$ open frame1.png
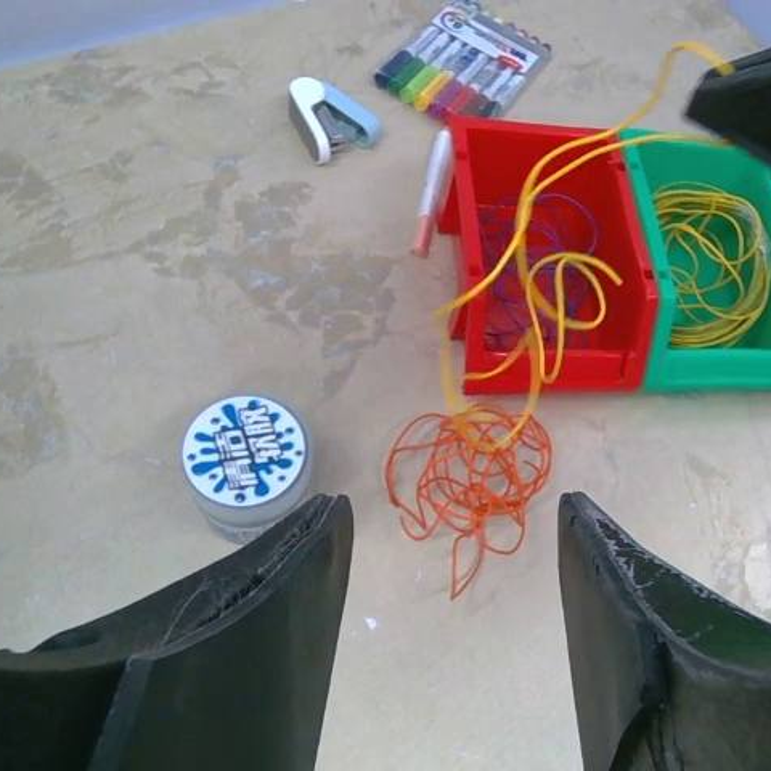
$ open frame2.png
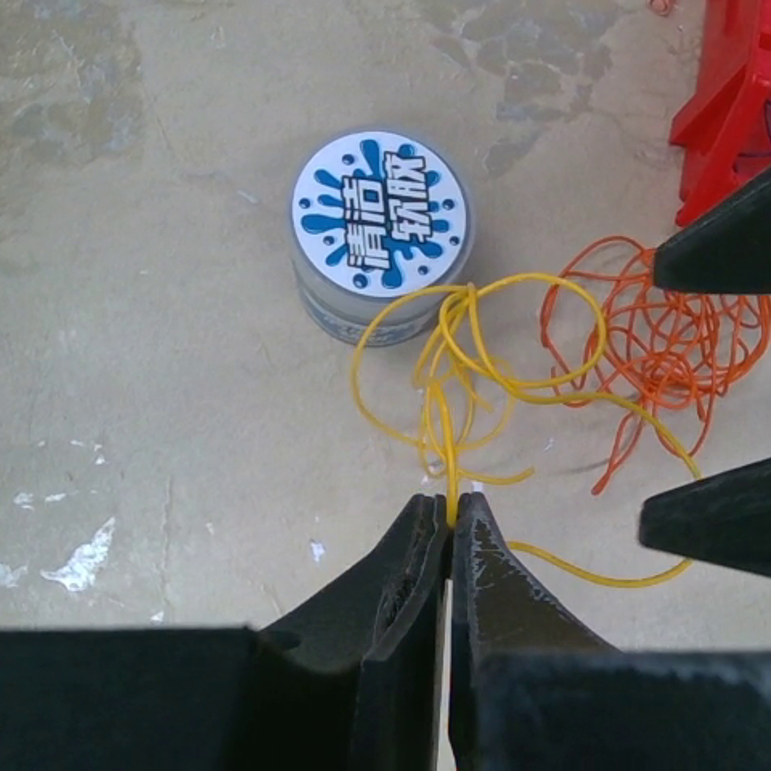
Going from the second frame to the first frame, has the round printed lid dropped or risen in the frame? Dropped.
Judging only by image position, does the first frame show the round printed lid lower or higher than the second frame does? Lower.
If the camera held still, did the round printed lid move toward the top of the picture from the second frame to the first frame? No.
